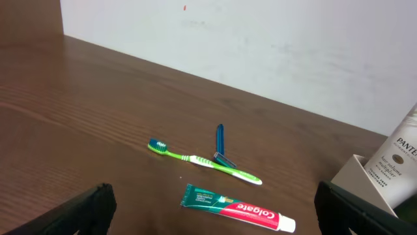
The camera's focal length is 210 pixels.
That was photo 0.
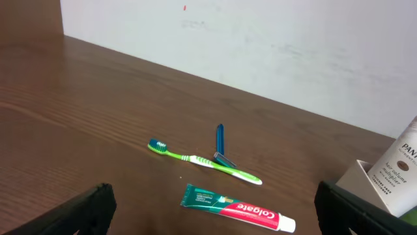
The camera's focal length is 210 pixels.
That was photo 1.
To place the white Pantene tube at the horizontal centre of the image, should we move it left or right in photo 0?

left

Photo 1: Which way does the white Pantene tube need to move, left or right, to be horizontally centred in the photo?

left

